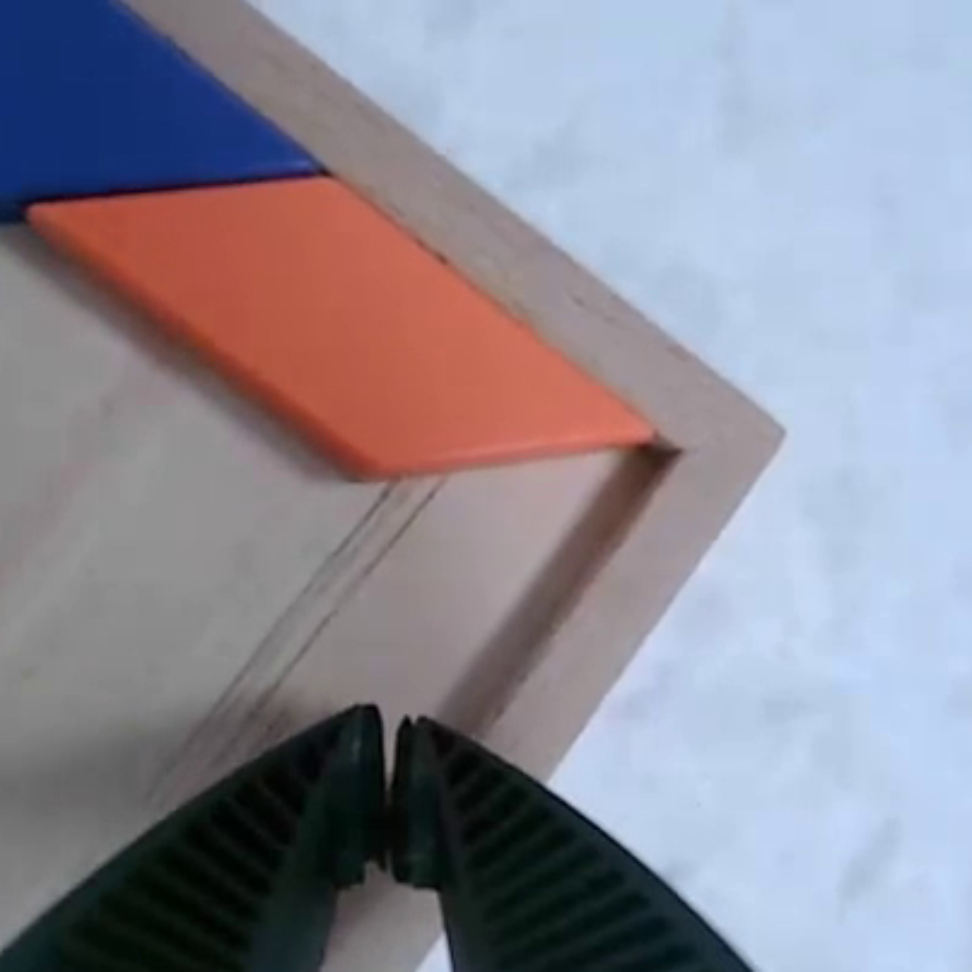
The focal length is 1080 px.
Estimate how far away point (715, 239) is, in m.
0.138
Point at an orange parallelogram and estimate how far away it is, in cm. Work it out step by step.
Pixel: (336, 329)
Endpoints: (272, 414), (408, 235)
Size in pixels = sqrt((408 - 272)^2 + (414 - 235)^2) = 225 px
True size ≈ 2.6 cm
Depth = focal length * true size / size in pixels = 1080 * 2.6 / 225 = 12.5 cm
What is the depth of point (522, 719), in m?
0.125
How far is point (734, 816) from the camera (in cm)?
13.5
